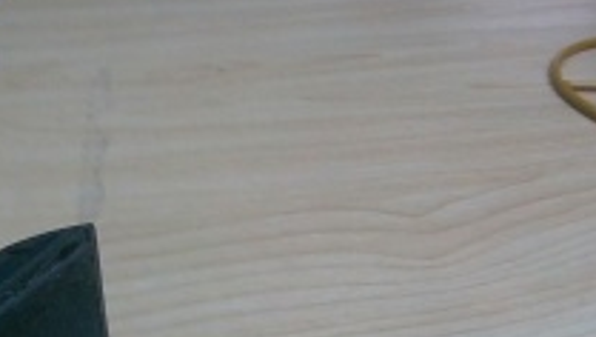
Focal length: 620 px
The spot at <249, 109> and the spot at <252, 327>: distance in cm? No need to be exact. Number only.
15
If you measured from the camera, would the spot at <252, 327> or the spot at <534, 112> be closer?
spot at <252, 327>
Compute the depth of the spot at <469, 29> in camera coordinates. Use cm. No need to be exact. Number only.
41
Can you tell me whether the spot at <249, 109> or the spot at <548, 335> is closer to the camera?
spot at <548, 335>
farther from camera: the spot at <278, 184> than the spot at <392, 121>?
No.
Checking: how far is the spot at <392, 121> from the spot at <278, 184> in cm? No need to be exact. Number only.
8
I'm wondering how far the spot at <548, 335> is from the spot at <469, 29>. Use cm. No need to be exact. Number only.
28
